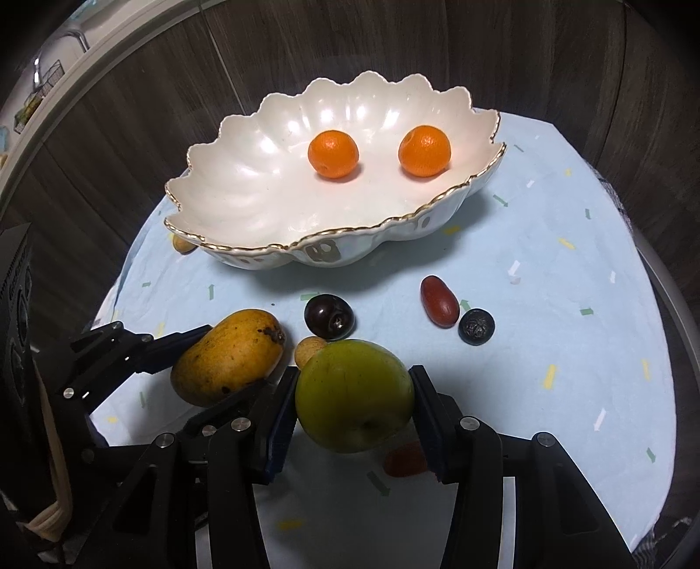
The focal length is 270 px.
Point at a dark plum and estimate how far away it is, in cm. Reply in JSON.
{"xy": [329, 316], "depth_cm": 14.6}
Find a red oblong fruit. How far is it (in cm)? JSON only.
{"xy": [439, 301], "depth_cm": 14.8}
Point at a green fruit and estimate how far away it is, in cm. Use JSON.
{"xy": [355, 397], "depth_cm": 8.6}
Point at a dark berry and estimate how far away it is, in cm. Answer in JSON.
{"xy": [476, 326], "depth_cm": 13.9}
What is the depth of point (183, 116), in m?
0.33
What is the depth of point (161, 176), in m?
0.40
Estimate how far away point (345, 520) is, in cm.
10.7
